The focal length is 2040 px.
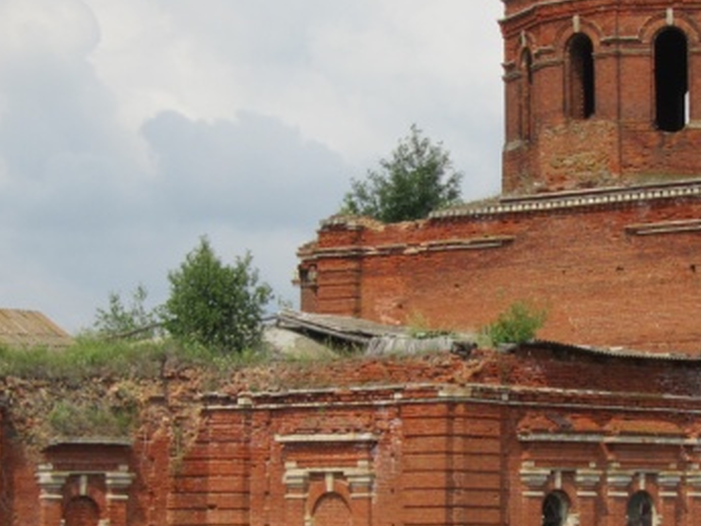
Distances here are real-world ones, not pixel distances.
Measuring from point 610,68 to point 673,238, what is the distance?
4100mm

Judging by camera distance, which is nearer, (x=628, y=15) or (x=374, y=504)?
(x=374, y=504)

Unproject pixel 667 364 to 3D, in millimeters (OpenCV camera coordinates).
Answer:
(5387, 1724, 34390)

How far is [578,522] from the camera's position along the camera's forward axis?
106ft

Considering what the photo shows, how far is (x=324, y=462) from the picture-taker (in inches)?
1251

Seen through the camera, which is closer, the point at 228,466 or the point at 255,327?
the point at 228,466

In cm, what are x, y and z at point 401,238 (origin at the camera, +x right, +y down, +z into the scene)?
(110, -52, 4389)

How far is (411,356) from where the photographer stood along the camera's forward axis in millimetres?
31175

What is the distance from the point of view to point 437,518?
30.1 metres

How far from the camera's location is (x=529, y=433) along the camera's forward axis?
1237 inches

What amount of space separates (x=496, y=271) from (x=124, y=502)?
12.3m

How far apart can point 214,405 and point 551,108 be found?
41.2 feet

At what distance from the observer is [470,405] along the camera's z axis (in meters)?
30.4

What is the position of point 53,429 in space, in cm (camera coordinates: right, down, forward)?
(-460, 259, 3177)

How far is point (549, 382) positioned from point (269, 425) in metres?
4.56

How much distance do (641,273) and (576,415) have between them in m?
8.41

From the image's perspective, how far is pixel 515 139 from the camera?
1741 inches

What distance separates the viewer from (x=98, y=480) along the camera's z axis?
32.2 meters

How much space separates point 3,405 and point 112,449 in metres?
2.10

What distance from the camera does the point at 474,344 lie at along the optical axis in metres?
31.0

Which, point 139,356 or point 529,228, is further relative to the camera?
point 529,228
